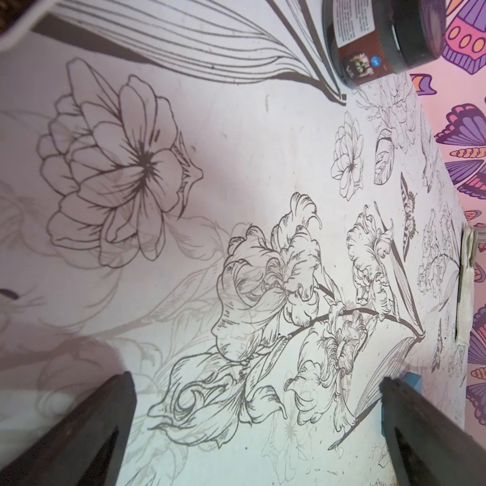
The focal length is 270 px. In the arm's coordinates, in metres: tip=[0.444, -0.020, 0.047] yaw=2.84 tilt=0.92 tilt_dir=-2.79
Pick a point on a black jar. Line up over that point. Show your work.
Black jar: pixel (389, 36)
Where the gripper would land: (205, 363)
Gap right in the image ≈ 0.100 m
Gap up in the image ≈ 0.168 m
Image right, in the arm's axes = (cos(yaw), sin(yaw)) = (cos(2.84), sin(2.84)) = (-0.955, 0.297)
Image up, in the arm's axes = (-sin(yaw), cos(yaw)) = (-0.297, -0.955)
Move = gap right × image right + gap up × image up = 0.100 × (-0.955, 0.297) + 0.168 × (-0.297, -0.955) = (-0.145, -0.131) m
New position = tip + move = (0.444, -0.020) + (-0.145, -0.131) = (0.299, -0.151) m
Length of the move = √((-0.145)² + (-0.131)²) = 0.195 m
Lined up already (within 0.02 m)? 0.195 ≥ 0.02, so no
